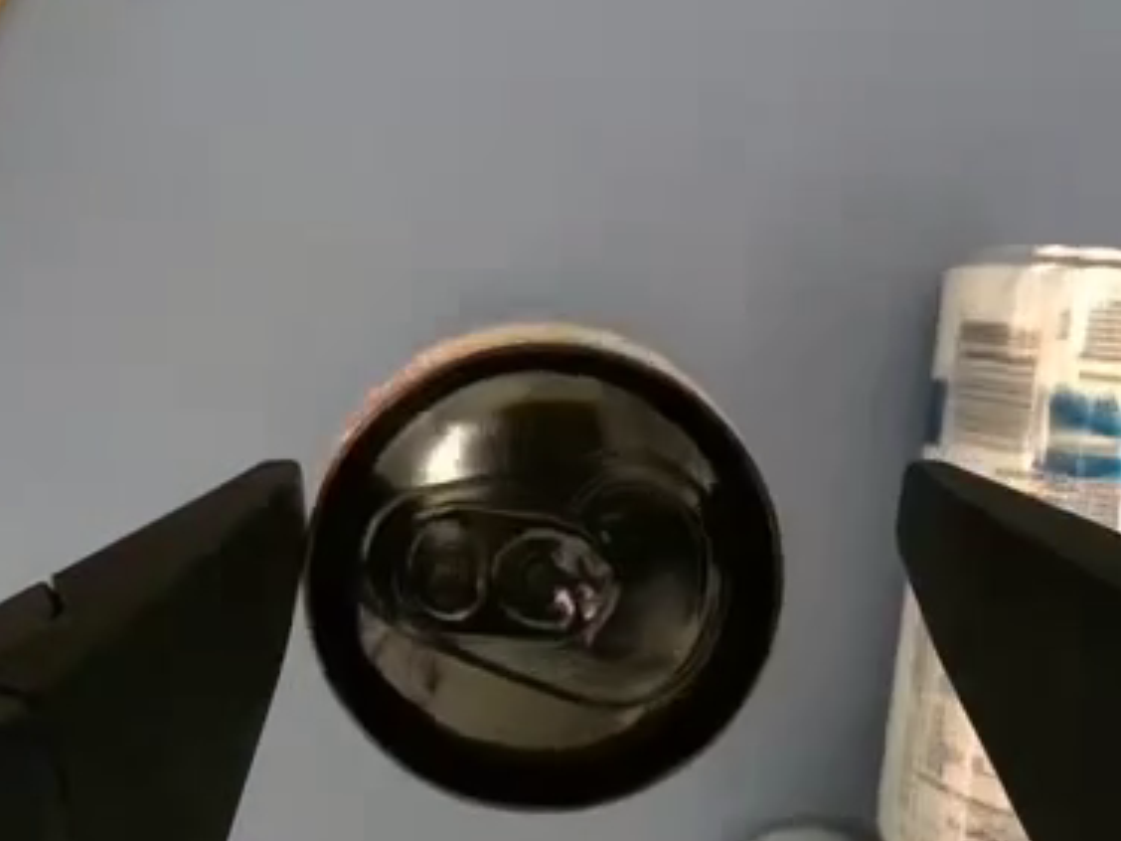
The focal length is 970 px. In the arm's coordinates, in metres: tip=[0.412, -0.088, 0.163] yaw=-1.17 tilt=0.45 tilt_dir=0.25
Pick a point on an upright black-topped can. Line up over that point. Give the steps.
Upright black-topped can: pixel (538, 556)
Where the gripper would land: (599, 503)
Gap right in the picture ≈ -0.007 m
Gap up in the picture ≈ -0.006 m
Picture right, in the arm's axes = (cos(yaw), sin(yaw)) = (cos(-1.17), sin(-1.17)) = (0.390, -0.921)
Picture up, in the arm's axes = (-sin(yaw), cos(yaw)) = (0.921, 0.390)
Move = gap right × picture right + gap up × picture up = -0.007 × (0.390, -0.921) + (-0.006) × (0.921, 0.390) = (-0.008, 0.004) m
New position = tip + move = (0.412, -0.088) + (-0.008, 0.004) = (0.404, -0.084) m
Distance to move = √((-0.008)² + 0.004²) = 0.009 m
Already lined up (within 0.02 m)? 0.009 < 0.02, so yes
